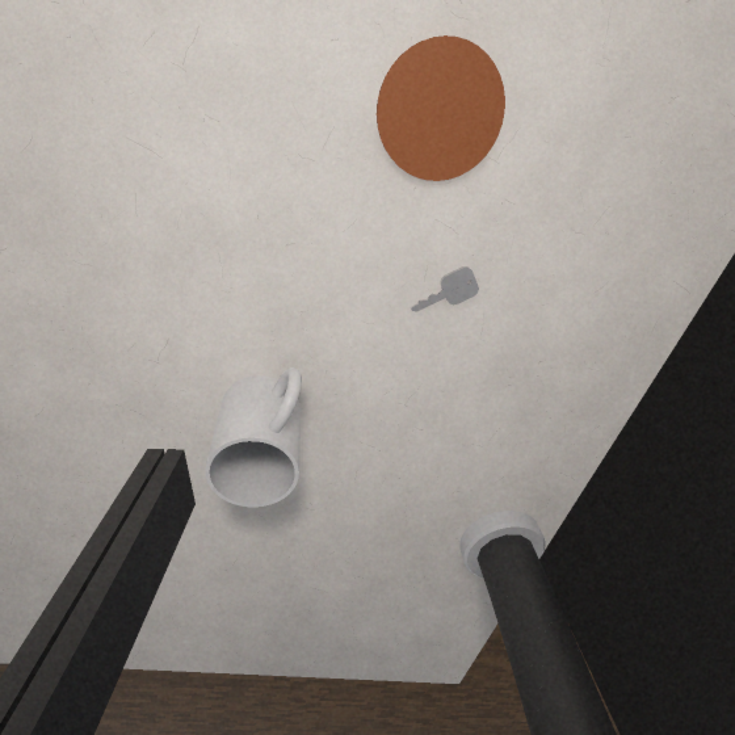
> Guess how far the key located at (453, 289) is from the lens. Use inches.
16 in.
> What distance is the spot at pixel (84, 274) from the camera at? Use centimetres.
Maybe 37 cm.
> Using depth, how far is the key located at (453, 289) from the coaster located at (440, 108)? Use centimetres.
Around 13 cm.
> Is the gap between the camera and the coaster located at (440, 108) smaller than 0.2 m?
no
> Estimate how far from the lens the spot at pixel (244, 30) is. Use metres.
It's 0.31 m away.
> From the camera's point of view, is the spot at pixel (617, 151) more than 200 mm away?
yes
